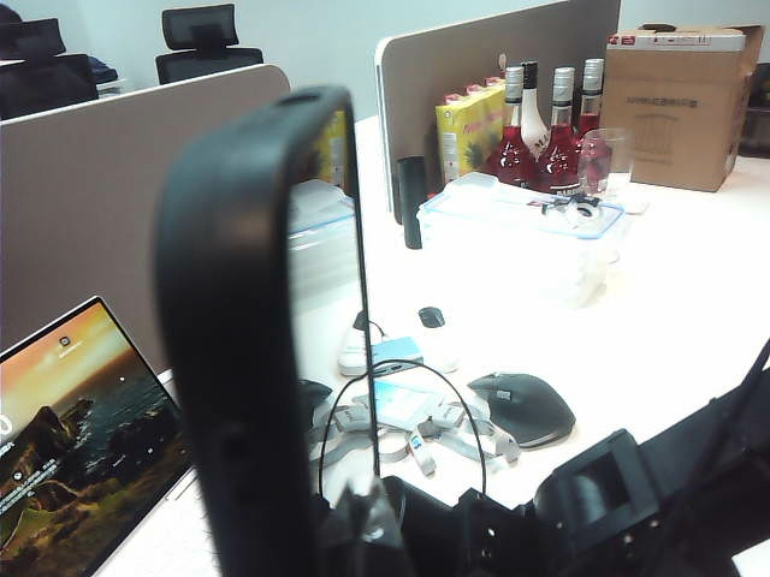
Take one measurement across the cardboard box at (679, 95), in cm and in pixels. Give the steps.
Actual size ≈ 29.5 cm
Edge pixels: (670, 185), (686, 29)
Size in pixels = √((686 - 670)² + (185 - 29)²) = 157 px
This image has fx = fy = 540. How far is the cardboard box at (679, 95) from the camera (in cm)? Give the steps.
Depth = focal length · actual size / size in pixels = 540 · 29.5 / 157 = 101.5 cm
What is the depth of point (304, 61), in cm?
306.2
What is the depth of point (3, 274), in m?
0.520
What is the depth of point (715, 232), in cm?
94.5
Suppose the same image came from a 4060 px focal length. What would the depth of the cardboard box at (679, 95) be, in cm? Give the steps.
Depth = focal length · actual size / size in pixels = 4060 · 29.5 / 157 = 762.9 cm
